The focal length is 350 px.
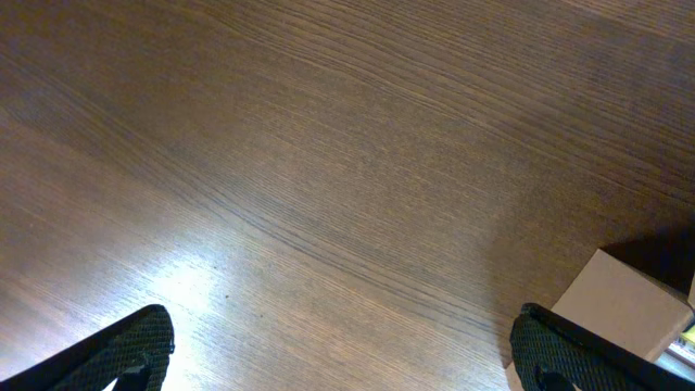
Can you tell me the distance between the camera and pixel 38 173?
1.314 ft

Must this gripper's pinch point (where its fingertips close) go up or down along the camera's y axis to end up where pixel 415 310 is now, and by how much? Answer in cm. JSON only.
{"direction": "down", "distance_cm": 7.0}

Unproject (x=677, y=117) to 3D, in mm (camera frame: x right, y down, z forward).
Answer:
(237, -57, 253)

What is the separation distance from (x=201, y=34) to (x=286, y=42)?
0.086 meters

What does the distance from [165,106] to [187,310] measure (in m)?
0.215

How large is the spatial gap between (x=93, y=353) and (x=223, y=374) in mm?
369

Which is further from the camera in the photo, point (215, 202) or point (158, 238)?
point (158, 238)

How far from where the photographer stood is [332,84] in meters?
0.307

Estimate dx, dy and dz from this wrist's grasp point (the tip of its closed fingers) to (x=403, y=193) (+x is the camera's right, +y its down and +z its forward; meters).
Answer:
(0.048, -0.036, 0.212)

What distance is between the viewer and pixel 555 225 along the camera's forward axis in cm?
28.3

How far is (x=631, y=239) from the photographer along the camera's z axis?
0.272 metres

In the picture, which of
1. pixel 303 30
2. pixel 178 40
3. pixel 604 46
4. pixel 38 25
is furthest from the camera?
pixel 38 25

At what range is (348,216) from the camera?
1.059 ft

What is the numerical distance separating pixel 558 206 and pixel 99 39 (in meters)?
0.460

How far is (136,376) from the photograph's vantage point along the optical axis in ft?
0.266

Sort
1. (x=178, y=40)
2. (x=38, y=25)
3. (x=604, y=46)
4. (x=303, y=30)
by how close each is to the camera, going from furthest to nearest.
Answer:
(x=38, y=25), (x=178, y=40), (x=303, y=30), (x=604, y=46)

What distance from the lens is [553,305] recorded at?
29.3 centimetres

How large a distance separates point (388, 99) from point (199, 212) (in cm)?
21.9

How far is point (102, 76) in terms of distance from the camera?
360 mm

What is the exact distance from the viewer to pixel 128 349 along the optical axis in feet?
0.249

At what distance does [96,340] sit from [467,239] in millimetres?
276

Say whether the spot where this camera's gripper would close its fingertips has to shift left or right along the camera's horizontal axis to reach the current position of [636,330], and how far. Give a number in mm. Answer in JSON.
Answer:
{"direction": "right", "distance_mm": 167}

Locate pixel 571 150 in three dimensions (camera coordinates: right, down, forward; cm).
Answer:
(17.3, -3.6, 27.2)

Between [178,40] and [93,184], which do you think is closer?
[178,40]

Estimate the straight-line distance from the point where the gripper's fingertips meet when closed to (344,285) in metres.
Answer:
0.244

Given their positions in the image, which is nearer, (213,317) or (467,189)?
(467,189)

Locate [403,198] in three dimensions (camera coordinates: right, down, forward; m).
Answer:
(0.047, 0.002, 0.308)
